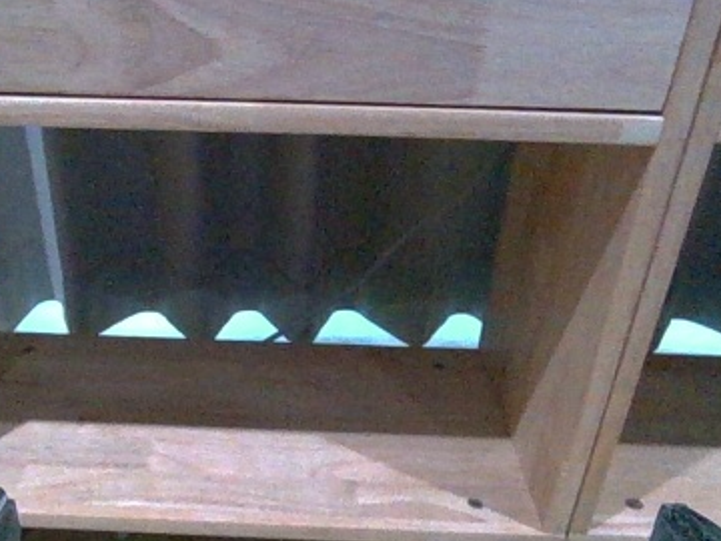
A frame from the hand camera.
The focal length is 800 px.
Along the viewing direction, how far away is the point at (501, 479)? 70.7 centimeters
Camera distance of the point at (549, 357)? 66.3 centimeters
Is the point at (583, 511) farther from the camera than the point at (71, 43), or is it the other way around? the point at (583, 511)
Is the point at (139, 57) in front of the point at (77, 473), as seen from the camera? yes
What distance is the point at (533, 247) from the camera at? 69.6 centimeters
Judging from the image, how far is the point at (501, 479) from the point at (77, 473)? 37.3 centimeters
